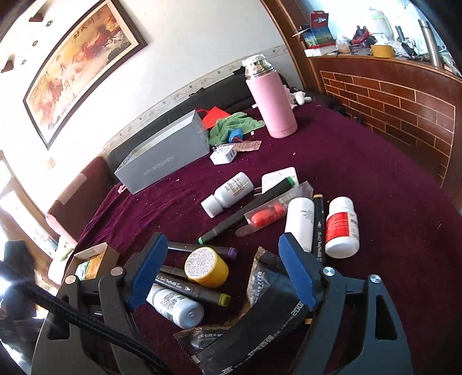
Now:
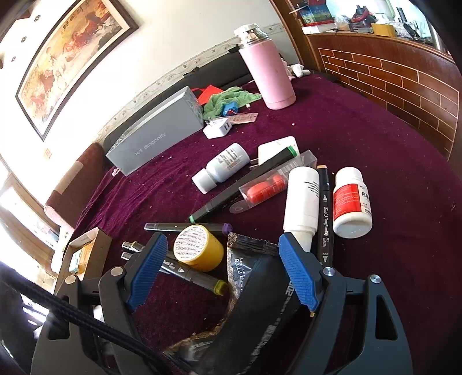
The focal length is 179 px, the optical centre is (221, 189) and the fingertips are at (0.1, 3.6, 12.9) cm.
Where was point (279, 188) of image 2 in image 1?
[280, 215]
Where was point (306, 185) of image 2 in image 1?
[302, 213]
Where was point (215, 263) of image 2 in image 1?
[221, 281]
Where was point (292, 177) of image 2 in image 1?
[290, 206]
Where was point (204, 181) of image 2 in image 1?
[212, 206]
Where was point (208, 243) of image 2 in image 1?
[216, 264]
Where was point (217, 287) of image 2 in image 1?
[221, 299]
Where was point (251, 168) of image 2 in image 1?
[255, 196]
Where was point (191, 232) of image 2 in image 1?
[200, 253]
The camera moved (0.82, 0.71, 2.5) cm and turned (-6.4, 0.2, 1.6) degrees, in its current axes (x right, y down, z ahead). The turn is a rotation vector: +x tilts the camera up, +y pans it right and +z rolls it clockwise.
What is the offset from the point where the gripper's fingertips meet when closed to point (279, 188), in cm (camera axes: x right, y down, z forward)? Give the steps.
In image 1: (280, 215)
Lens distortion: small
Corrected for the turn = (280, 215) rotated by (6.4, -0.2, -1.6) degrees = (279, 193)
Parallax in y = 193 - 188 = 5 px, too small to triangulate
Depth by eye ≈ 18.0 cm
Right of the camera ≈ 6.1 cm
Down from the camera ≈ -0.1 cm
Offset = (right, down, depth) - fingertips = (6.1, -0.1, 18.0) - (0.1, 3.6, 12.9) = (6.0, -3.7, 5.1) cm
If I closed now, would that point be between the fingertips? no
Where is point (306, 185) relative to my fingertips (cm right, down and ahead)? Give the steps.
In image 1: (302, 213)
Lens distortion: small
Corrected for the turn = (302, 213) rotated by (6.4, -0.2, -1.6) degrees = (301, 191)
Parallax in y = 191 - 185 = 6 px, too small to triangulate
Depth by eye ≈ 14.0 cm
Right of the camera ≈ 7.2 cm
Down from the camera ≈ -0.4 cm
Offset = (right, down, depth) - fingertips = (7.2, -0.4, 14.0) - (0.1, 3.6, 12.9) = (7.1, -4.0, 1.1) cm
If I closed now, would that point be between the fingertips? no
